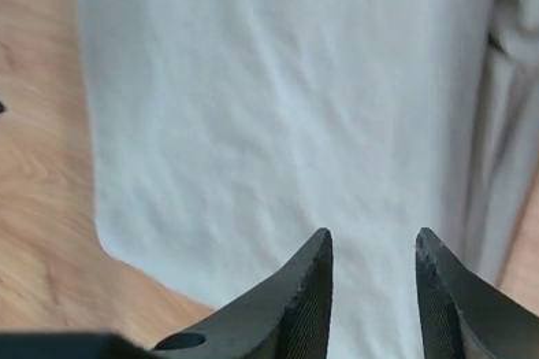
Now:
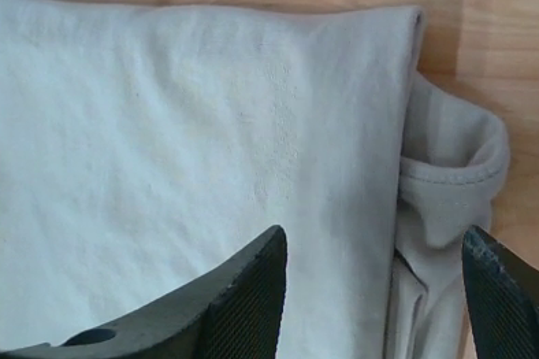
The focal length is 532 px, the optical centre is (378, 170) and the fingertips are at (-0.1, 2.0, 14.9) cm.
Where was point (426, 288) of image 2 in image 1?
[521, 70]
